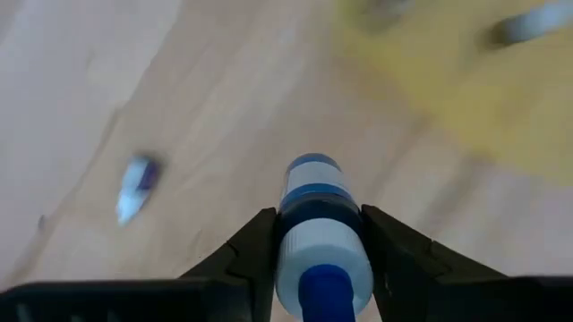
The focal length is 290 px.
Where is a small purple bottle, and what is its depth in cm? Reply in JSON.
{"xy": [135, 187], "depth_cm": 20.7}
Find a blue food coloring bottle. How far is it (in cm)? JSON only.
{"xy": [320, 234], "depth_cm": 8.4}
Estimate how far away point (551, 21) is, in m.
0.187
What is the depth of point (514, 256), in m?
0.239
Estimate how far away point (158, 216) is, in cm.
22.8
